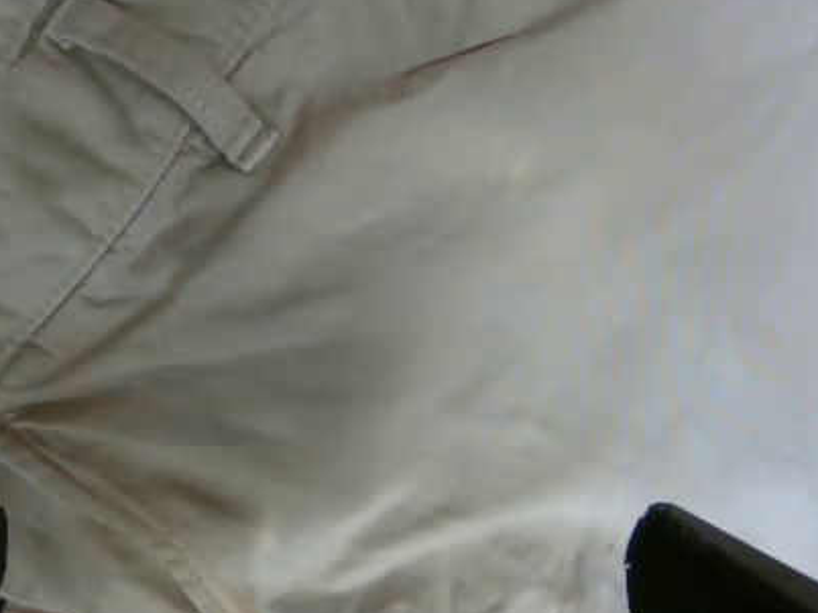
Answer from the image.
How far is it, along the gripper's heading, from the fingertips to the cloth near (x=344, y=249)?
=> Looks like 3.8 inches.
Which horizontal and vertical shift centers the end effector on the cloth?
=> About 0.3 inches to the right and 0.2 inches up.
